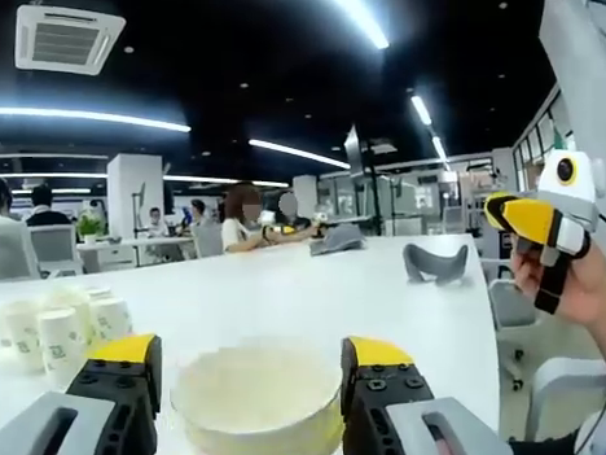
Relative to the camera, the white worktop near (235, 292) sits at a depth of 65 centimeters.
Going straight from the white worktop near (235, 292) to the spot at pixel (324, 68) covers 299 centimeters.
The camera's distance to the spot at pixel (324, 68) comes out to 282 centimeters.
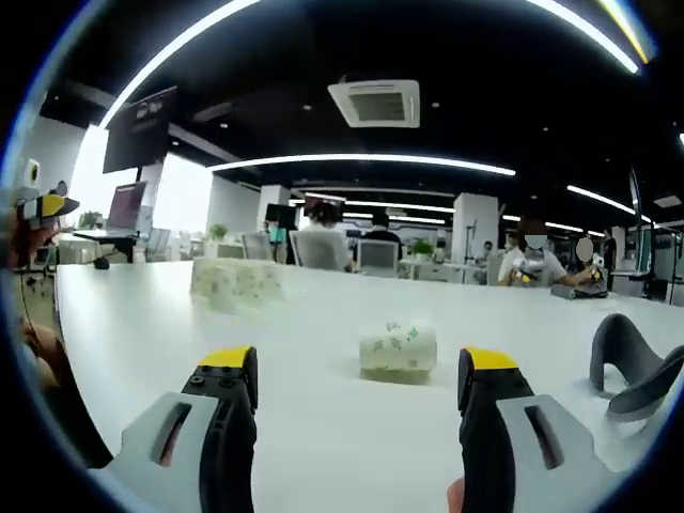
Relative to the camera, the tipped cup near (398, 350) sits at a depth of 23 centimeters.
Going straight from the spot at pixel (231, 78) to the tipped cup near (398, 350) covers 351 centimeters.
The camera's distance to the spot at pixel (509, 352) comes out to 29 centimeters.
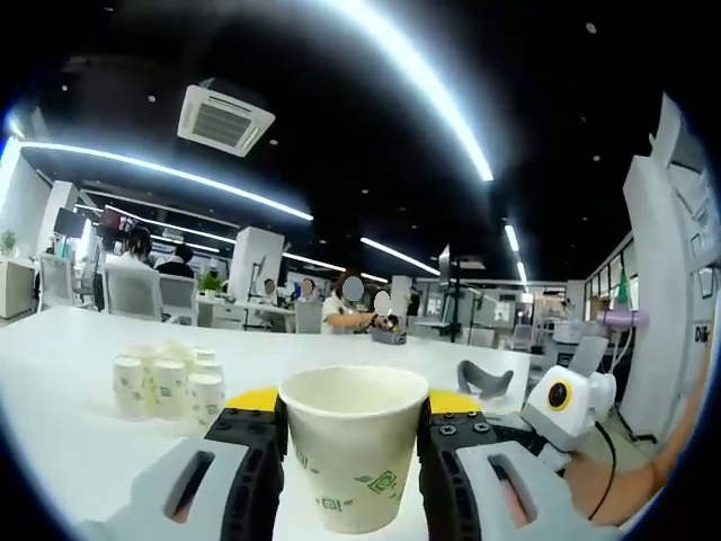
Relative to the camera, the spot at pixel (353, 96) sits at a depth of 179 centimeters.
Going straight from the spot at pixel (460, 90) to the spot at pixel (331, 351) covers 228 centimeters.
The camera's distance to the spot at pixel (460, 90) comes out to 146 centimeters.
